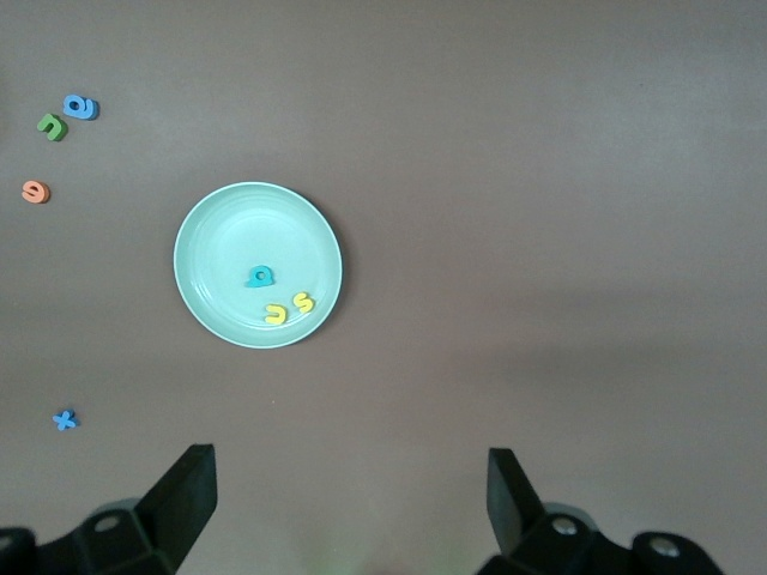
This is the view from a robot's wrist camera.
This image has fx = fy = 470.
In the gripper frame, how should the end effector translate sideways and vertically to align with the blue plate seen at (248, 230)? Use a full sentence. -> Aligning the claw with the blue plate seen at (248, 230) in the gripper's own frame takes 150 mm to the left and 84 mm up.
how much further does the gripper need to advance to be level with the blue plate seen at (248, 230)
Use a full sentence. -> For the fingertips to be even with the blue plate seen at (248, 230), the arm must advance 404 mm.
